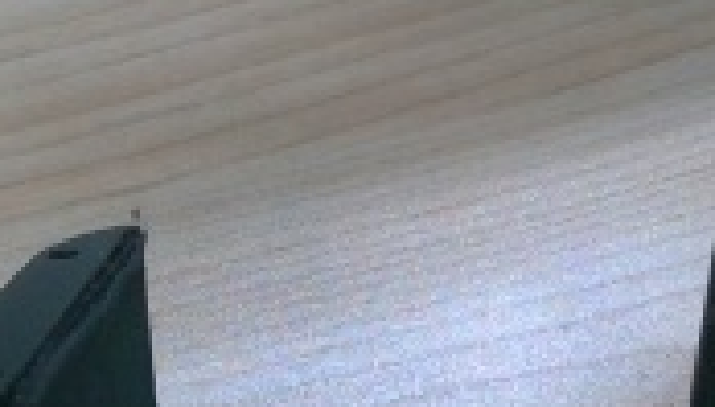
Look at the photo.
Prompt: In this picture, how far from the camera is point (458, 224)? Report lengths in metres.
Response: 0.145

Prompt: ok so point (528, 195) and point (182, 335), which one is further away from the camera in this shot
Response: point (528, 195)

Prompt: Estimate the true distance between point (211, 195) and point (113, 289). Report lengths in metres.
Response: 0.052

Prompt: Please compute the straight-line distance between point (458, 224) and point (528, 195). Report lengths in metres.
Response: 0.014

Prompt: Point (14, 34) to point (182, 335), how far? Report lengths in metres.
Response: 0.062

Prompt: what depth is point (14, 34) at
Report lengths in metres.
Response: 0.153

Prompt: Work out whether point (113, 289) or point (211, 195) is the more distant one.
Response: point (211, 195)

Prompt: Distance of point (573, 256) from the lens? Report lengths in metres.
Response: 0.145

